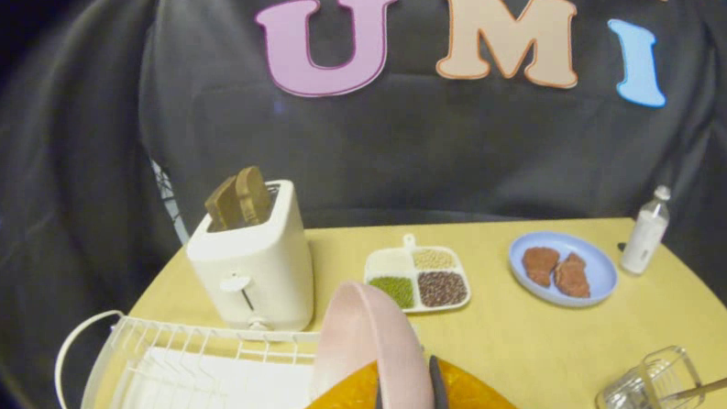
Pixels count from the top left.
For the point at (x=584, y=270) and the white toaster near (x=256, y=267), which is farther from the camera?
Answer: The point at (x=584, y=270)
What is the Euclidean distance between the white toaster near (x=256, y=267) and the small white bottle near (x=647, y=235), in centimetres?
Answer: 60.1 centimetres
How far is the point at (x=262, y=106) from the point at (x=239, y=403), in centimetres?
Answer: 66.0 centimetres
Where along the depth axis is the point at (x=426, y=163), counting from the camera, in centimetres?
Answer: 68.3 centimetres
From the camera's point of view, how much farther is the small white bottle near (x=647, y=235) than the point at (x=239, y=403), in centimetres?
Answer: 9.5 centimetres
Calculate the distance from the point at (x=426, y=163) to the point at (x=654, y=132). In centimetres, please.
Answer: 66.9 centimetres
